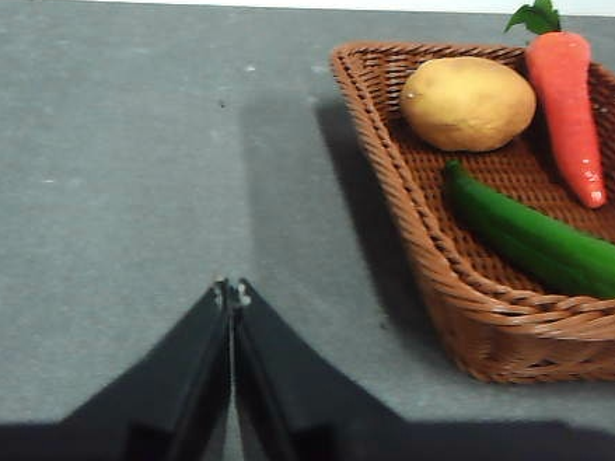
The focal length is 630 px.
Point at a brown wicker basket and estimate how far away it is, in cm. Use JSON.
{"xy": [432, 257], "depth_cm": 25.7}
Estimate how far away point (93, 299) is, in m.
0.304
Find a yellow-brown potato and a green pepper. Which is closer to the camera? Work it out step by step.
Yellow-brown potato: pixel (470, 102), depth ≈ 38.7 cm
Green pepper: pixel (544, 241), depth ≈ 30.6 cm
Compare the depths: 30.6 < 38.7
Answer: green pepper
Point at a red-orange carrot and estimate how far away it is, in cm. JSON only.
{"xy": [568, 109], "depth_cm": 40.3}
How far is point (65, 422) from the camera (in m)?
0.075
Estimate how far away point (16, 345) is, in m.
0.278
